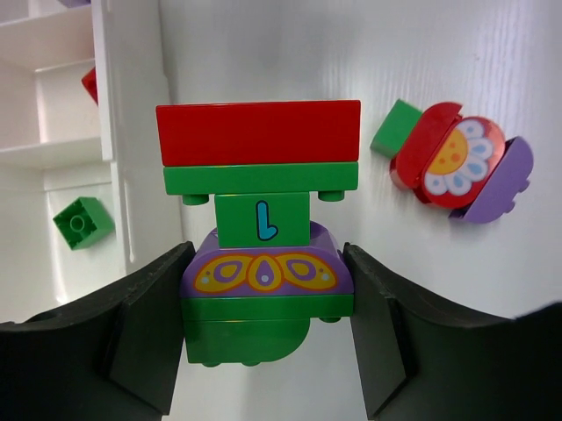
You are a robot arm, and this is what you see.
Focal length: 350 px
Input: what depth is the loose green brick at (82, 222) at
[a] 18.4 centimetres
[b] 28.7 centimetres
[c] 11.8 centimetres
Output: [b] 28.7 centimetres
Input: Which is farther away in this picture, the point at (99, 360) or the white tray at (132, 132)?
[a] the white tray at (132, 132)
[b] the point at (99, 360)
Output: [a] the white tray at (132, 132)
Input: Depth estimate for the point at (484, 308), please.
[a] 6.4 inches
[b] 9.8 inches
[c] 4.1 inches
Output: [b] 9.8 inches
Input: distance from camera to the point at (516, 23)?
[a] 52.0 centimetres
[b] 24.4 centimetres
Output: [b] 24.4 centimetres
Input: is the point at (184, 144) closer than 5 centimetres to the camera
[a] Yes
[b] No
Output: [b] No
